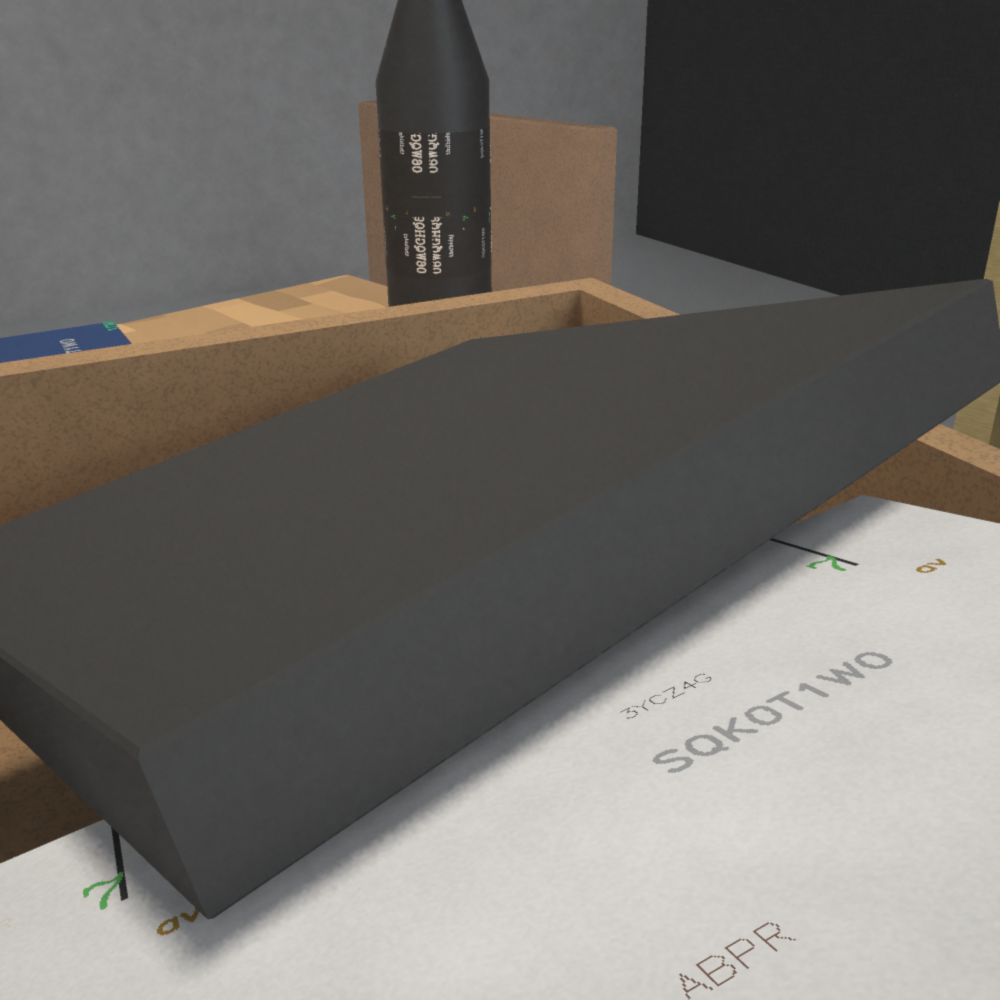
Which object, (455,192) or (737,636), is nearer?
(737,636)

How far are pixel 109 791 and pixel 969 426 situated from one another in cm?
167.7

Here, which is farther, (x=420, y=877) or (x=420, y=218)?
(x=420, y=218)

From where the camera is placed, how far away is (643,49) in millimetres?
4325

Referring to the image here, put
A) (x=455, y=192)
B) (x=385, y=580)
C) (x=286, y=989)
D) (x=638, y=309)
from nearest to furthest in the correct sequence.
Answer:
1. (x=286, y=989)
2. (x=385, y=580)
3. (x=638, y=309)
4. (x=455, y=192)

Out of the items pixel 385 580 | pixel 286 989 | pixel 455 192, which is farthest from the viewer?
pixel 455 192

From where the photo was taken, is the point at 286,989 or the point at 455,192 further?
the point at 455,192

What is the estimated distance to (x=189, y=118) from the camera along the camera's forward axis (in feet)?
11.577

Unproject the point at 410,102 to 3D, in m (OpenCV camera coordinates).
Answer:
(-0.045, -0.201, 0.522)

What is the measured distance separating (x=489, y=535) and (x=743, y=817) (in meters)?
0.052

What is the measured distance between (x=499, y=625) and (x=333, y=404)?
0.568 feet

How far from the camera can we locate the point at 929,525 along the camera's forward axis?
166mm

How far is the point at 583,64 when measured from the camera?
4210 millimetres

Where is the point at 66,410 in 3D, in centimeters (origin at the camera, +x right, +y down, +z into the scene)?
(-14.0, -2.9, 33.3)

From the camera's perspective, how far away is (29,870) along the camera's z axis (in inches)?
5.25

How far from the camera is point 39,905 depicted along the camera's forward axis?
0.125 m

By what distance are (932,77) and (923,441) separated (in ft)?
11.296

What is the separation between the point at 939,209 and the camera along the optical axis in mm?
3294

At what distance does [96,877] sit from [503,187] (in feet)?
5.442

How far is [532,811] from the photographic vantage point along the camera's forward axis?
0.118 meters

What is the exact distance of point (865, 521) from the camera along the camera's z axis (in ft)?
0.573

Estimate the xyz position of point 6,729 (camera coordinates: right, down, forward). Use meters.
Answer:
(-0.134, 0.062, 0.279)
